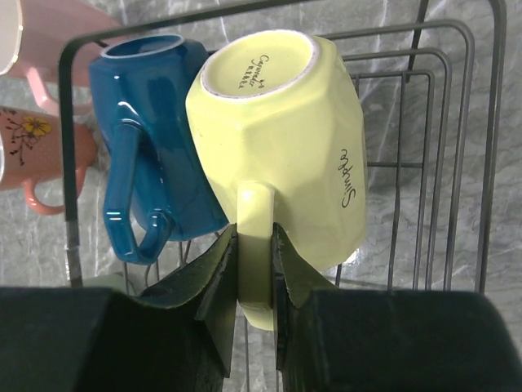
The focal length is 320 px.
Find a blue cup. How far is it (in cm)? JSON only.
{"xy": [142, 77], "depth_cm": 15.9}
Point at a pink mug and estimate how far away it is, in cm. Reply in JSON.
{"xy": [29, 134], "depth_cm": 29.3}
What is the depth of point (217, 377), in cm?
7.8
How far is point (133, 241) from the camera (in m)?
0.167
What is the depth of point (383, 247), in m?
0.254
